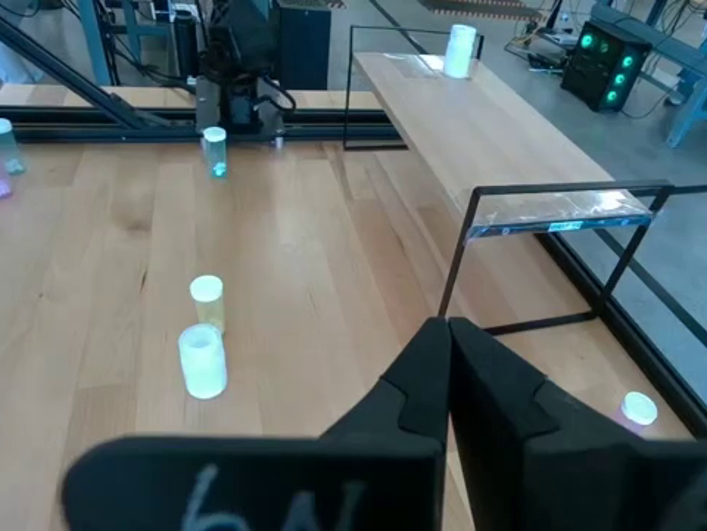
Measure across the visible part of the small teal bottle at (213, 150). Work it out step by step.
True span: about 6.7 cm
Opposite edges: (213, 127), (215, 177)
Apparent span = sqrt((215 - 213)^2 + (177 - 127)^2) = 50 px
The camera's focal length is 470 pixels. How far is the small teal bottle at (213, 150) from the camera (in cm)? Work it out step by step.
Distance from the camera = focal length * true span / apparent span = 470 * 6.7 / 50 = 63.0 cm
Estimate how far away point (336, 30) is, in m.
3.349
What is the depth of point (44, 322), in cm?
42.7
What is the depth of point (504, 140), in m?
0.523
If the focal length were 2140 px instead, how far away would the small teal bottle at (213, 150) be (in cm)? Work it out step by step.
Distance from the camera = focal length * true span / apparent span = 2140 * 6.7 / 50 = 286.8 cm
